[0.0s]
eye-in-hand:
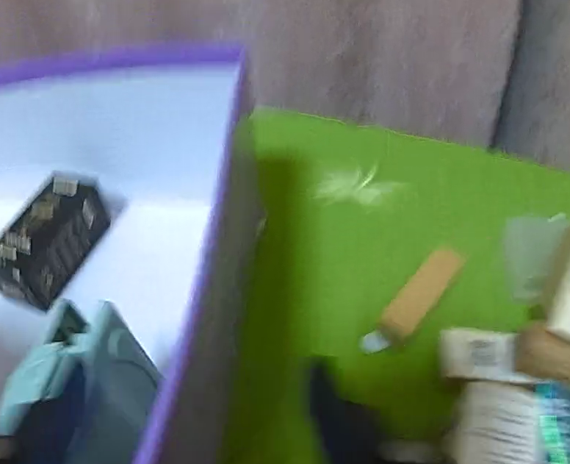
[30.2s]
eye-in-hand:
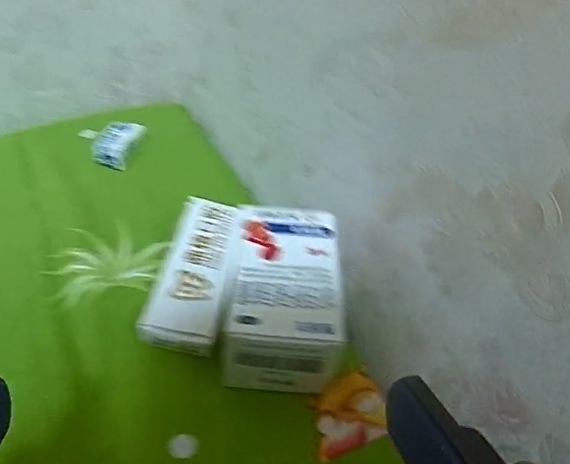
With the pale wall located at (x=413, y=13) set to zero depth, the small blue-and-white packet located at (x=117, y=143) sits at 14.5 centimetres.
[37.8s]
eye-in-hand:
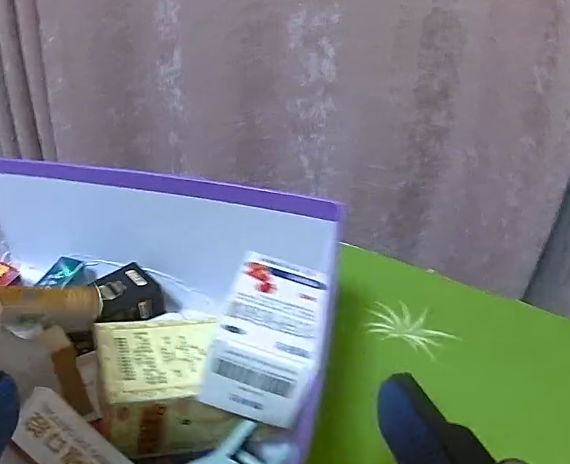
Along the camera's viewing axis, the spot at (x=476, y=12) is 47.2 centimetres out.
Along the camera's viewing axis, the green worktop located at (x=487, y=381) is 24.6 centimetres out.
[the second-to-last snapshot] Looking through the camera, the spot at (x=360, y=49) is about 14.0 centimetres away.
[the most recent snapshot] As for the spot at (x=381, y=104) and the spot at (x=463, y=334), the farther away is the spot at (x=381, y=104).
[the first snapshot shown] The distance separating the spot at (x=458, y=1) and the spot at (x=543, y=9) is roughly 10.3 centimetres.
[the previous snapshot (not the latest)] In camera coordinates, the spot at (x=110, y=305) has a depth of 18.7 centimetres.
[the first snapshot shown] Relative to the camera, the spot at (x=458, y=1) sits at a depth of 45.1 centimetres.
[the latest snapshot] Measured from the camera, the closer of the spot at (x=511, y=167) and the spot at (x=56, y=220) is the spot at (x=56, y=220).
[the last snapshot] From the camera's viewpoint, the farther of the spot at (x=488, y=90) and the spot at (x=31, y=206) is the spot at (x=488, y=90).
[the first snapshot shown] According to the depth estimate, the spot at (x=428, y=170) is 29.5 centimetres from the camera.
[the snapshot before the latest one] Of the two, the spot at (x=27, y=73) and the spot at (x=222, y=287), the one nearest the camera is the spot at (x=222, y=287).
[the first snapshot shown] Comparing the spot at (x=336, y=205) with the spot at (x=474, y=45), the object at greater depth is the spot at (x=474, y=45).
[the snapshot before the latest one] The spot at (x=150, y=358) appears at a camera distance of 17.2 centimetres.
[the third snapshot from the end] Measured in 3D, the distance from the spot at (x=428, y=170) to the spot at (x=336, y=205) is 7.6 centimetres.
